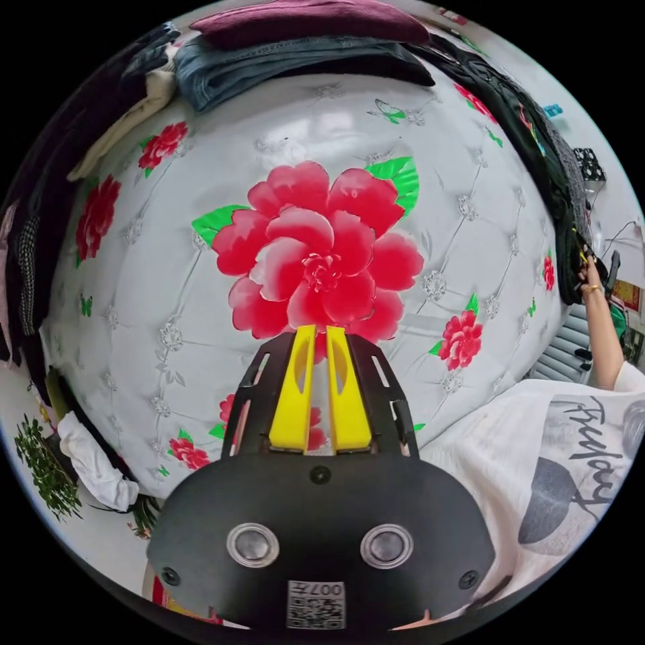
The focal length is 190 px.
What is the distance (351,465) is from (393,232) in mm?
231

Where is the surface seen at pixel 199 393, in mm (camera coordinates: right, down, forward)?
(-180, 94, 228)

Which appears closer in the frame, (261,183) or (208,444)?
(261,183)

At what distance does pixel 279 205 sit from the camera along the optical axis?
0.185 metres

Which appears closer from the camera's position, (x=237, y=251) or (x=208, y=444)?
(x=237, y=251)

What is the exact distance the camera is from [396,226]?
7.91 inches

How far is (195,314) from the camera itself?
20.3 cm

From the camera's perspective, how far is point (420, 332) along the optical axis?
235mm

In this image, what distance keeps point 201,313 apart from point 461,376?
0.396m

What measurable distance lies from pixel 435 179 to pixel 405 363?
265 millimetres

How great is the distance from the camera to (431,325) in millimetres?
234

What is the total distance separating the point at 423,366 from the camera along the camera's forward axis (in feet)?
0.812

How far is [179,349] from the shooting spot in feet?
0.691

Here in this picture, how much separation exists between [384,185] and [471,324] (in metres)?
0.236

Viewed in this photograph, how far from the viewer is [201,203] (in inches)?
6.83

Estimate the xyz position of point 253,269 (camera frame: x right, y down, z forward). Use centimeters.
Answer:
(-8.0, -6.6, 19.9)

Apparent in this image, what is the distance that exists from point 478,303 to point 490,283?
45mm

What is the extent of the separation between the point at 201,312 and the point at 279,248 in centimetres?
12.1

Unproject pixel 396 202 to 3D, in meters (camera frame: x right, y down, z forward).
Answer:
(0.087, -0.154, 0.194)

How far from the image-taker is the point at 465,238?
0.692ft
